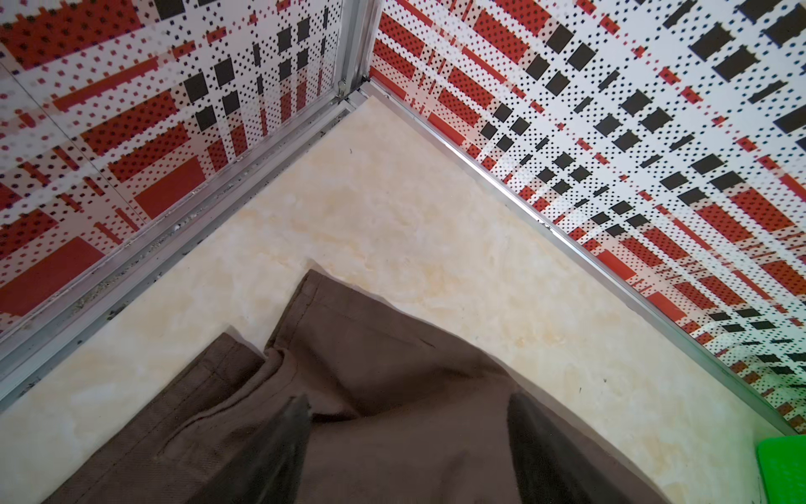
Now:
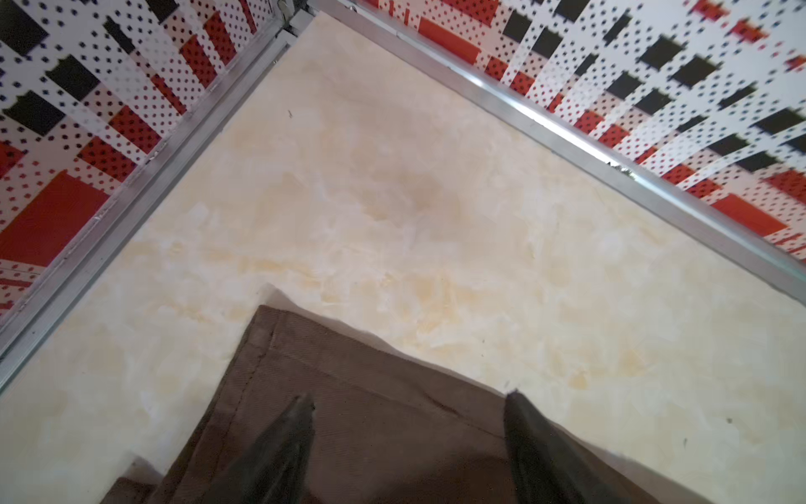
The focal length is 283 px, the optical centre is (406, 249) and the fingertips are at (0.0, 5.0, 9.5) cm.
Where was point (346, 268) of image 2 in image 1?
[381, 250]
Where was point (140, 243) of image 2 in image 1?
[248, 210]
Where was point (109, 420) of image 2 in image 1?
[218, 320]
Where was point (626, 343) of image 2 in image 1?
[547, 325]
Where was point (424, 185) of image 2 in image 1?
[431, 210]
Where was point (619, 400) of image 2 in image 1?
[542, 358]
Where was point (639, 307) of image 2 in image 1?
[554, 304]
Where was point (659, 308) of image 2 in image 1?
[565, 307]
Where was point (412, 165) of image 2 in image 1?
[423, 196]
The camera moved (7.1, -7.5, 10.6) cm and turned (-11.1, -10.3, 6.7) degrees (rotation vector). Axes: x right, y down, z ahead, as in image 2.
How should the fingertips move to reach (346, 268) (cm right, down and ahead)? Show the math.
Same point in image 1: (381, 250)
Lens distortion: small
With the camera's turn undone = (381, 250) rotated by (11.1, 10.3, -6.7) degrees = (429, 194)
Disparity in x = 429 - 346 = 83 px
Pixels from centre = 429 - 406 = 23 px
Depth = (focal length * move right - pixels from centre * move ahead) / disparity = (283 * 7.1 - 23 * 10.6) / 83 = (2009.3 - 243.8) / 83 = 1765.5 / 83 = 21.3 cm
Right of the camera = (x - centre x) * depth / focal length = (346 - 406) * 21.3 / 283 = -4.5 cm
Down from the camera = (y - centre y) * depth / focal length = (268 - 249) * 21.3 / 283 = 1.4 cm
Offset = (right, down, depth) - fingertips = (-4.5, 1.4, 21.3) - (0.0, 5.0, 9.5) = (-4.5, -3.6, 11.8) cm
Between the fingers? no
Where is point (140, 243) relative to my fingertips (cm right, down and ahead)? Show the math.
Same point in image 1: (248, 210)
Lens distortion: small
With the camera's turn undone = (248, 210) rotated by (11.1, 10.3, -6.7) degrees = (298, 173)
Disparity in x = 298 - 140 = 158 px
Pixels from centre = 298 - 406 = -108 px
Depth = (focal length * move right - pixels from centre * move ahead) / disparity = (283 * 7.1 - (-108) * 10.6) / 158 = (2009.3 - (-1144.8)) / 158 = 3154.1 / 158 = 20.0 cm
Right of the camera = (x - centre x) * depth / focal length = (140 - 406) * 20.0 / 283 = -18.8 cm
Down from the camera = (y - centre y) * depth / focal length = (243 - 249) * 20.0 / 283 = -0.4 cm
Offset = (right, down, depth) - fingertips = (-18.8, -0.4, 20.0) - (0.0, 5.0, 9.5) = (-18.8, -5.4, 10.5) cm
Between the fingers? no
